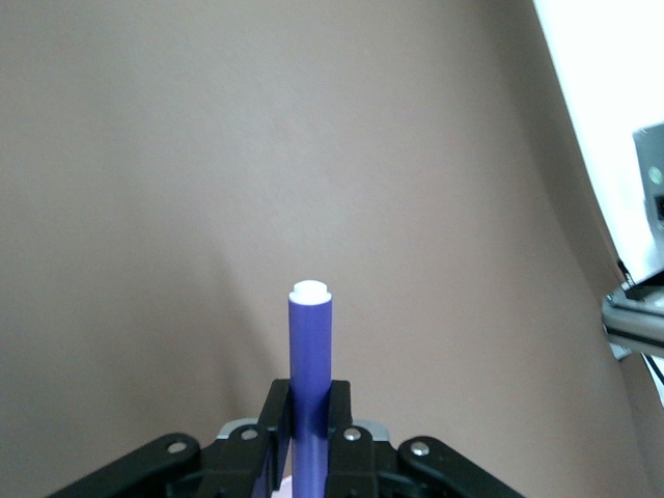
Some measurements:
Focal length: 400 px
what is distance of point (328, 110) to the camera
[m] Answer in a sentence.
It's roughly 0.363 meters from the lens.
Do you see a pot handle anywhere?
No.
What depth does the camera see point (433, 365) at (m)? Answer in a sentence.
Its depth is about 0.400 meters.
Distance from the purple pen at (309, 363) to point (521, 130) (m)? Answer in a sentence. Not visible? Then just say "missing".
It comes to 0.366 meters.
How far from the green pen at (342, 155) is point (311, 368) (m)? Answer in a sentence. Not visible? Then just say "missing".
missing
